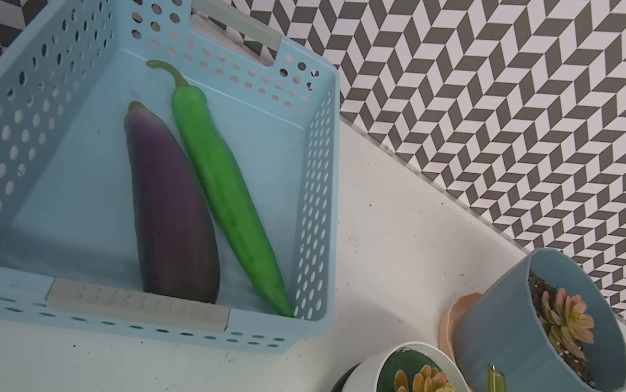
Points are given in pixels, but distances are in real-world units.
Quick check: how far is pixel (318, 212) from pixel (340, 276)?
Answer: approx. 8.2cm
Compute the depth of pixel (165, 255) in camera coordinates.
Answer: approx. 28.5cm
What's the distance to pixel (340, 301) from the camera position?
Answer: approx. 35.8cm
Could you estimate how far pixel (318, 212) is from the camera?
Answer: approx. 33.6cm
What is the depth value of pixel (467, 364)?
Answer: approx. 32.6cm
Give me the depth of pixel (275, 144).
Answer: approx. 45.2cm
